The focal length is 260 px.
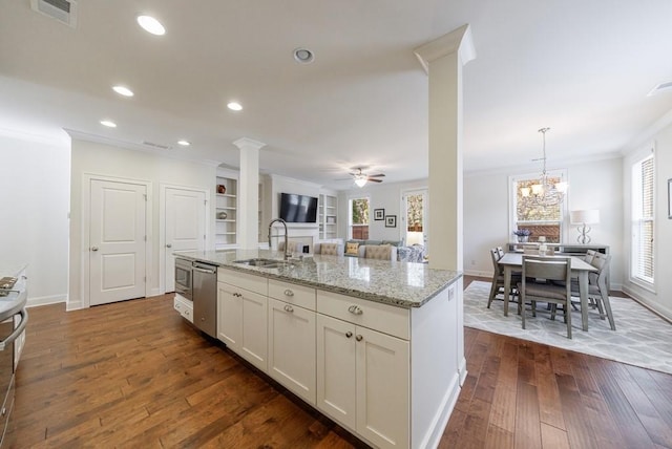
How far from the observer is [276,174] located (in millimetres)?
6750

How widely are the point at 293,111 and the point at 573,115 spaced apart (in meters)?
3.57

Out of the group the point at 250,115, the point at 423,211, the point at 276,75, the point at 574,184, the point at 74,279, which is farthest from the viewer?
the point at 423,211

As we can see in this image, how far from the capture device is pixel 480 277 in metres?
6.16

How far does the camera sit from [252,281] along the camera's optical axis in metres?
2.12

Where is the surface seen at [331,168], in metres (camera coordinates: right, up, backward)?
(-0.11, 1.33, -6.04)

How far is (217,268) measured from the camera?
2586 mm

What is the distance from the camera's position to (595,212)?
15.5 feet

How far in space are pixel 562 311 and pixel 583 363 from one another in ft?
5.81

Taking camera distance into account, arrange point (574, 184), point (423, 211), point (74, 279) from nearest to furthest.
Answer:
point (74, 279), point (574, 184), point (423, 211)

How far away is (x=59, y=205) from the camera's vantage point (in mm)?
4191

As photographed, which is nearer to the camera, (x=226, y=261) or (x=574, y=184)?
(x=226, y=261)

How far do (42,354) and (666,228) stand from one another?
7458 mm

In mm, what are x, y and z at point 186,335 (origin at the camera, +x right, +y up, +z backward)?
(-1717, -1271, -2932)

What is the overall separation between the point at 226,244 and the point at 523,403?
19.4 feet

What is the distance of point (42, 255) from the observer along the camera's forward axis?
4.04m

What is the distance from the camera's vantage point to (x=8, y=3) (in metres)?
1.58

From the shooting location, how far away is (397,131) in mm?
3744

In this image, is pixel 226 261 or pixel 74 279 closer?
pixel 226 261

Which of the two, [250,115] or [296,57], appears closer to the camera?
[296,57]

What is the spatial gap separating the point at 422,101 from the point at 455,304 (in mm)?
2167

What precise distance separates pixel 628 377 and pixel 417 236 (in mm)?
5579

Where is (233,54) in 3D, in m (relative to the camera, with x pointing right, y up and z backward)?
(-0.83, 1.38, -2.07)
